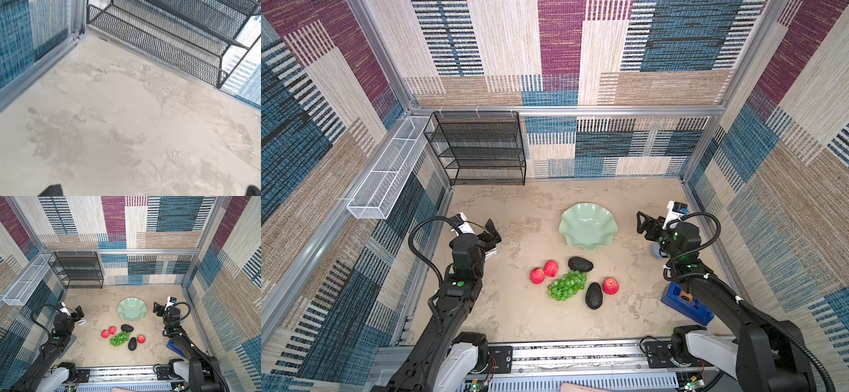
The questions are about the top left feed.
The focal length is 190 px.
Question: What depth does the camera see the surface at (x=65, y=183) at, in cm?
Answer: 29.9 cm, roughly.

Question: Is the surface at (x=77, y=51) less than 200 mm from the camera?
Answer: No.

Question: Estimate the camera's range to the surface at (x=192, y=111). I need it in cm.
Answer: 45.0 cm.

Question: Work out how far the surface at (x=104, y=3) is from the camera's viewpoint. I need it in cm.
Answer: I'd estimate 50.3 cm.

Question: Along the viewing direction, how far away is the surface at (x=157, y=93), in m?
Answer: It's 0.461 m away.

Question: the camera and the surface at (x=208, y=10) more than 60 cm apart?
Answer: No.

